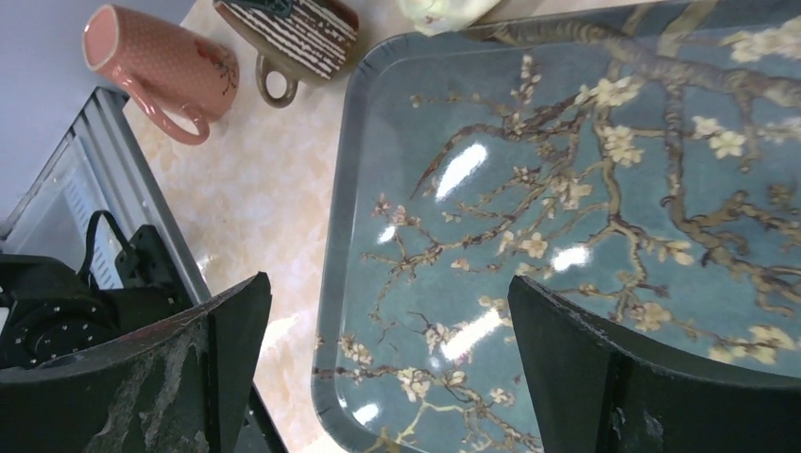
Q1. Determine the left-right offset of the tray at [569, 153] from the fingertips.
[1] right: 108 millimeters
[2] left: 108 millimeters
A1. 1

Q2. Determine the left-right offset of the mug at [176, 71] from the fingertips.
[1] left: 189 millimeters
[2] right: 189 millimeters
A2. 1

Q3. How far must the end effector move forward until its tips are level with the mug at [176, 71]?
[1] 149 millimeters
[2] 249 millimeters
[3] 89 millimeters
[4] 417 millimeters
A3. 2

